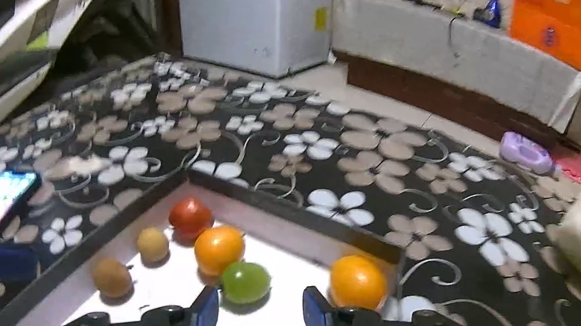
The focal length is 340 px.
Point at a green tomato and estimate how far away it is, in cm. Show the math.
Location: (245, 281)
Endpoints: (222, 283), (270, 283)
Apparent span = 270 - 222 = 48 px
Actual span ≈ 2.9 cm
Distance = focal length · actual span / apparent span = 340 · 2.9 / 48 = 20.5 cm
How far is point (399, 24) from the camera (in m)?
1.354
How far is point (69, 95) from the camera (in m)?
0.524
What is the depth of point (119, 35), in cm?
119.7
